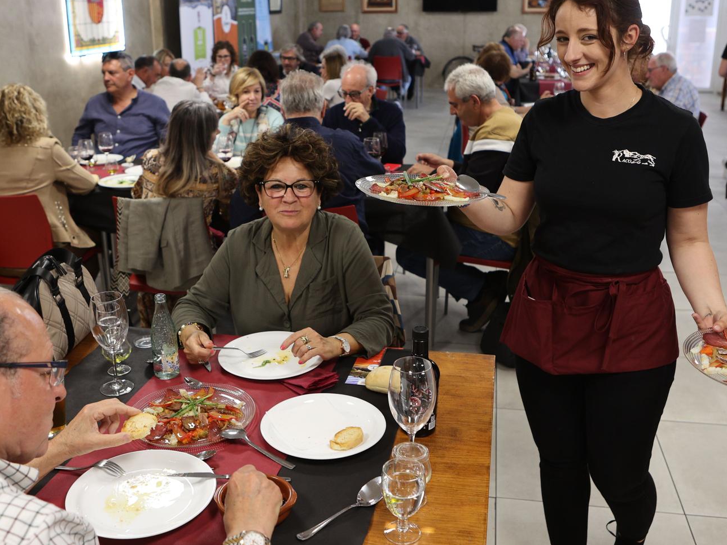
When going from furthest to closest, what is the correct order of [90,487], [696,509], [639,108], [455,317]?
[455,317] > [696,509] > [639,108] > [90,487]

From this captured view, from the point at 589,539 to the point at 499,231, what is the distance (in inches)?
49.2

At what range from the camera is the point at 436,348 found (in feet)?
13.4

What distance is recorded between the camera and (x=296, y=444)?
164 centimetres

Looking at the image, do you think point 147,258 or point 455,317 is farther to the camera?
point 455,317

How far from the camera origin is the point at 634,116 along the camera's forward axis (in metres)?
1.81

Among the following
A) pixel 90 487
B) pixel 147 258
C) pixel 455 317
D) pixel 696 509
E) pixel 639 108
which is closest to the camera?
pixel 90 487

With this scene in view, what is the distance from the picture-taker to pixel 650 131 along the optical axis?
1.81 metres

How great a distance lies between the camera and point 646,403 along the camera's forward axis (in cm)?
196

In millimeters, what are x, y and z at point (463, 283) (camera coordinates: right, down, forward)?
(539, 57, 4141)

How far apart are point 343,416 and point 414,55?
1157cm

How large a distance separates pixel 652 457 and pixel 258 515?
7.59 feet

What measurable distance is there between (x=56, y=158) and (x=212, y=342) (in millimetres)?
2235

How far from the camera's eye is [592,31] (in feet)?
5.75

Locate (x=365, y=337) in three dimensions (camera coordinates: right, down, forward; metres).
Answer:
(0.00, 0.18, 2.09)

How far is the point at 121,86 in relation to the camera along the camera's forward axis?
5184 millimetres

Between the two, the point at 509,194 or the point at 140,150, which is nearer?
the point at 509,194

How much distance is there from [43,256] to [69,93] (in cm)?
540

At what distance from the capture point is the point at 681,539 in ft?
8.77

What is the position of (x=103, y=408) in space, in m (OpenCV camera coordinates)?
(-0.56, 0.29, 1.61)

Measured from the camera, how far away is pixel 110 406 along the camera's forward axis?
1623 millimetres

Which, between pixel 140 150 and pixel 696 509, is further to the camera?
pixel 140 150

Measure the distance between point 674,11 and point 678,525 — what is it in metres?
14.5
